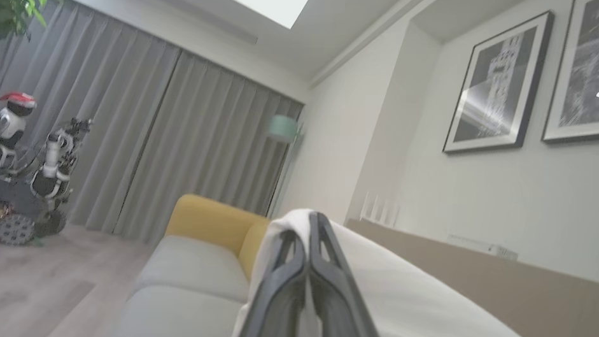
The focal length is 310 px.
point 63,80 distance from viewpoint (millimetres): 3022
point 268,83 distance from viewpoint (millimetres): 3610
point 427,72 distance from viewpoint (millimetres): 1989
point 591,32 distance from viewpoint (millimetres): 1101
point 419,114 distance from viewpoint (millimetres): 1956
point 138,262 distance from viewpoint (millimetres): 2449
